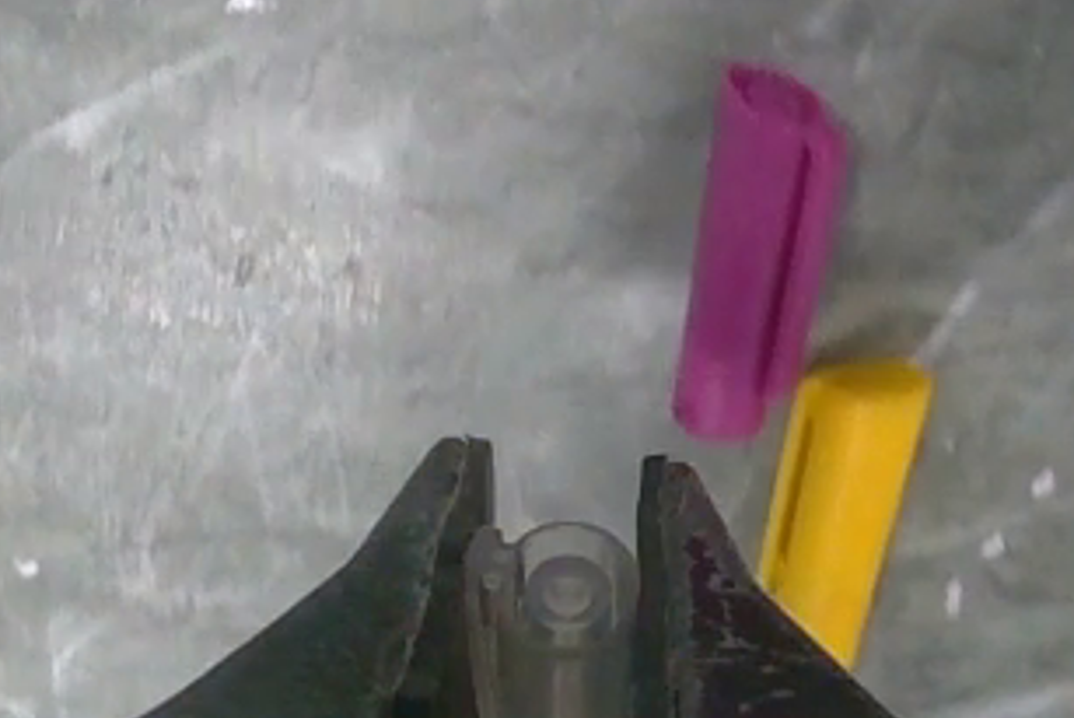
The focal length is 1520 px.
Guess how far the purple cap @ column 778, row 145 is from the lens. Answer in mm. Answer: Close to 157 millimetres.
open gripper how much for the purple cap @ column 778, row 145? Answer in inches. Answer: Somewhere near 0.5 inches.
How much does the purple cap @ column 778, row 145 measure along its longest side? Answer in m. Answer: 0.042 metres or so.
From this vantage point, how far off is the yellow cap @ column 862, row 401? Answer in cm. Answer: 16.9 centimetres.
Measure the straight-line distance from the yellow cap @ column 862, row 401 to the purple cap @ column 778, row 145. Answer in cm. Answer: Roughly 3.2 centimetres.
